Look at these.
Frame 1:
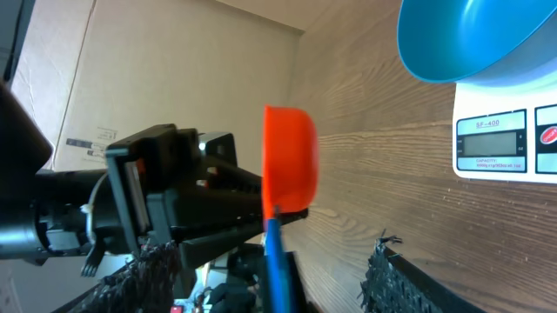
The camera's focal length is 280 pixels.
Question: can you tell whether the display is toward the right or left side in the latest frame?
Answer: right

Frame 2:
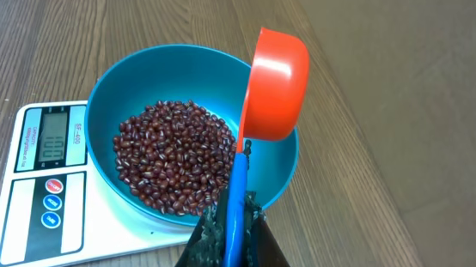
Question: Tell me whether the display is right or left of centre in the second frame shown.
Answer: left

